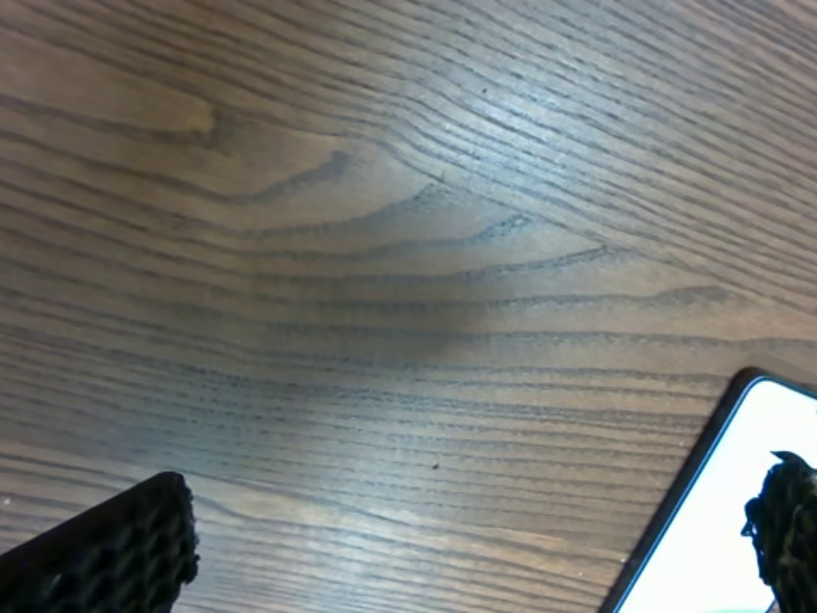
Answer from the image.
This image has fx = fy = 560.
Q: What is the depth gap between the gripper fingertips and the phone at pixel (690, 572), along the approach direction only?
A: 3.7 in.
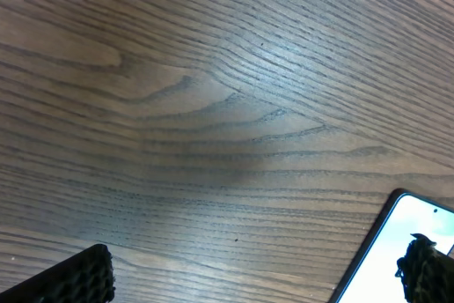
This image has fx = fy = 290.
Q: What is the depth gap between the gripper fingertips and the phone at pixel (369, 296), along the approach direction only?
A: 3.7 in.
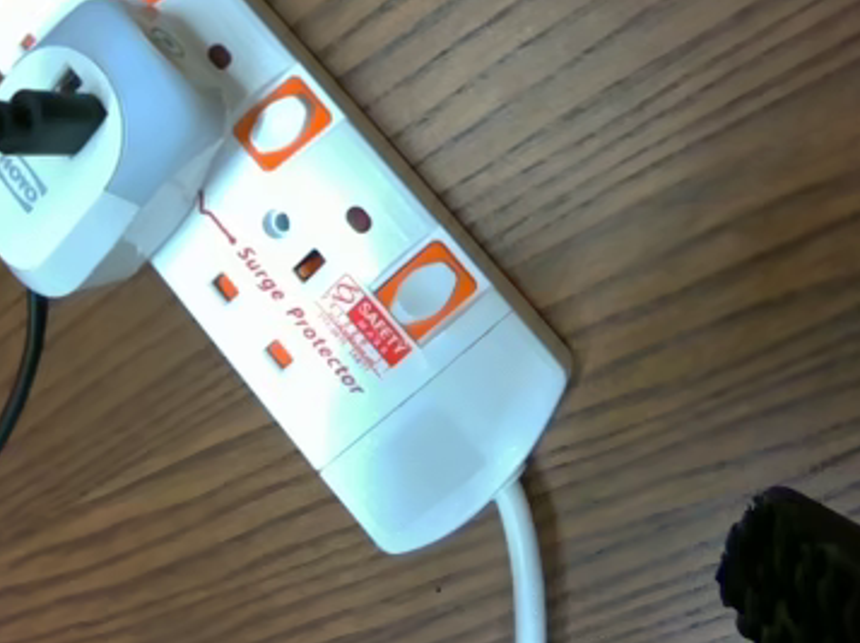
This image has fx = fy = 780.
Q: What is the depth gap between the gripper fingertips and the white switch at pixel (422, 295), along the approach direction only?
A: 3.6 in.
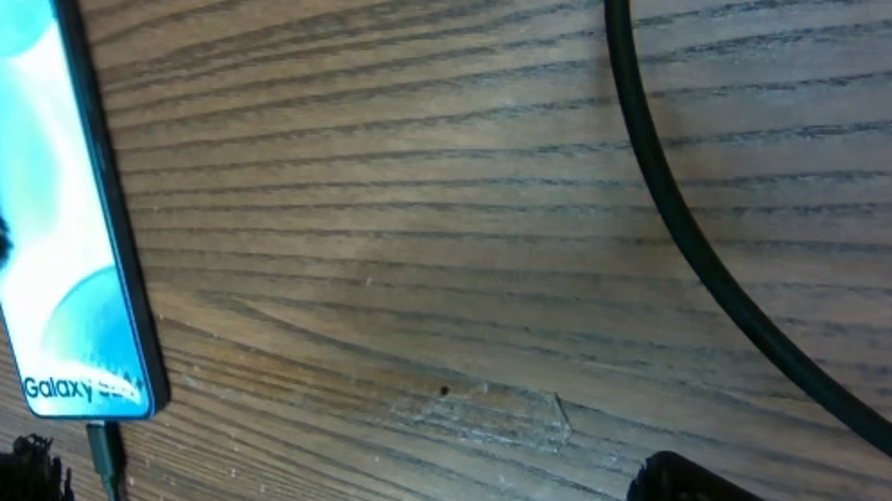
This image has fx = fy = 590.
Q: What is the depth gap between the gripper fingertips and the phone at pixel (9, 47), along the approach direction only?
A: 5.6 in.
